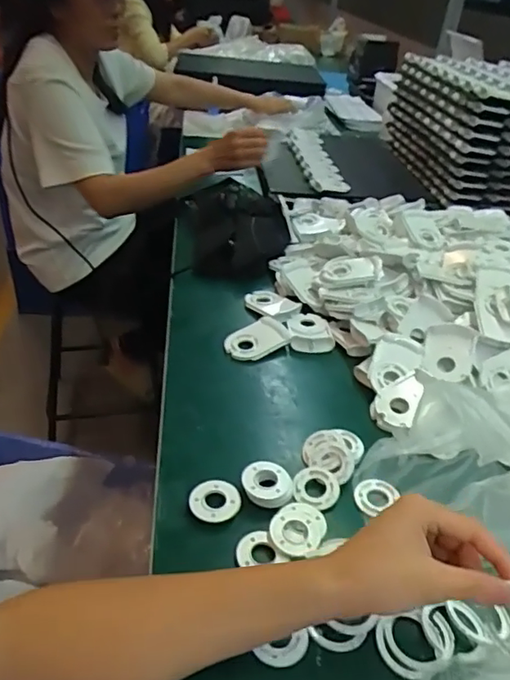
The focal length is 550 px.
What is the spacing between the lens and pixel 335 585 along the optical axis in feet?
1.181

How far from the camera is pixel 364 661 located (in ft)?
1.334

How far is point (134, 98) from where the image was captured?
4.484 ft

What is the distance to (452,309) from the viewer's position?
0.745 metres

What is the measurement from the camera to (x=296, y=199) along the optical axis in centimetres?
112.3

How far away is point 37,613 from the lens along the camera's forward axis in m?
0.357

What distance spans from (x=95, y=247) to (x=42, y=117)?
34.2 cm

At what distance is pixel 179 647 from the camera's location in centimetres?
35.5

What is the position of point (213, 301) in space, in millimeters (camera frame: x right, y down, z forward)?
(-61, -57, 814)

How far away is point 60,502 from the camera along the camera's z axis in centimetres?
118.9

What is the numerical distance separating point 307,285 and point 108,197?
495mm

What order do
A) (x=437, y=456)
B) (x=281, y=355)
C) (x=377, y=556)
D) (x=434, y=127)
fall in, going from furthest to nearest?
(x=434, y=127), (x=281, y=355), (x=437, y=456), (x=377, y=556)

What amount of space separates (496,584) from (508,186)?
3.568ft

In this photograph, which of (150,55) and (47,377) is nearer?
(47,377)

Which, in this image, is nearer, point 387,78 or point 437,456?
point 437,456

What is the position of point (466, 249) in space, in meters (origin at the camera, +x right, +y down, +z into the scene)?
(0.326, -0.139, 0.844)

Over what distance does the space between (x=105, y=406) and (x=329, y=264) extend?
1.200m

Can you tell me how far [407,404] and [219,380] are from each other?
0.221 meters

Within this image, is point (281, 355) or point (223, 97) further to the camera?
point (223, 97)

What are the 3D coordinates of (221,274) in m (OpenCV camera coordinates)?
(-0.053, -0.103, 0.859)

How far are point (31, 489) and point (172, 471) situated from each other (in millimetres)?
814

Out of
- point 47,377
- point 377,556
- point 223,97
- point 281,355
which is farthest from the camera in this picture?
point 47,377

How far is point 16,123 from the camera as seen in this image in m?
1.074
